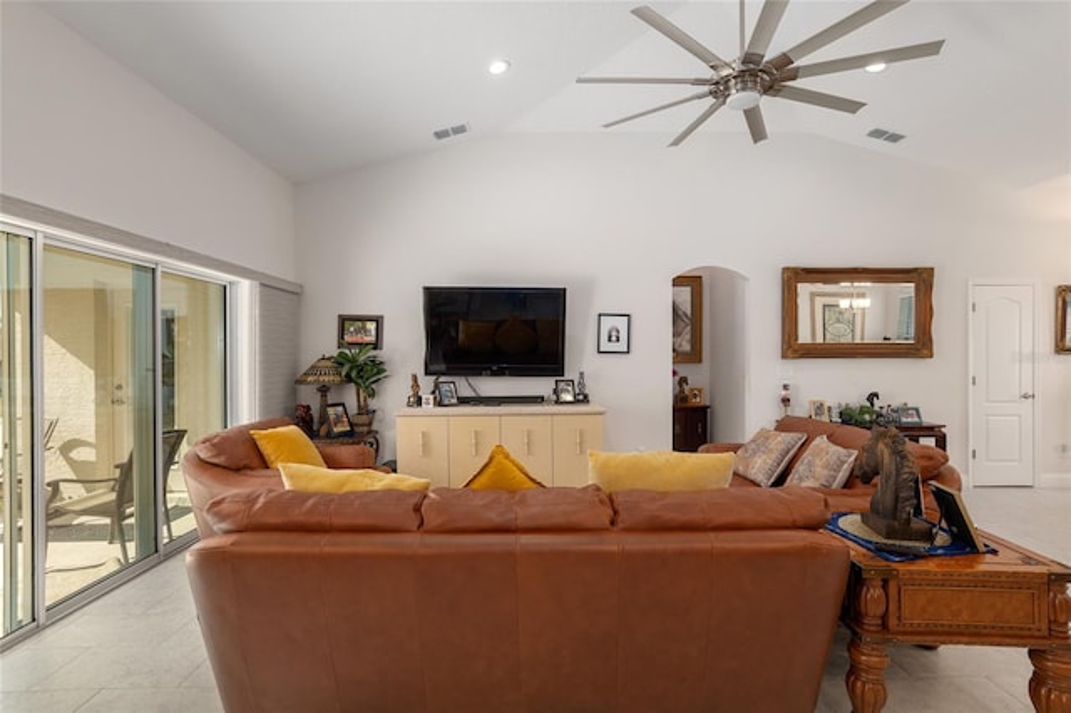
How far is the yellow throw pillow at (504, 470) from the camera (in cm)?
200.8
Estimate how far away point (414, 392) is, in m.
5.06
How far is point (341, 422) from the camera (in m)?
4.96
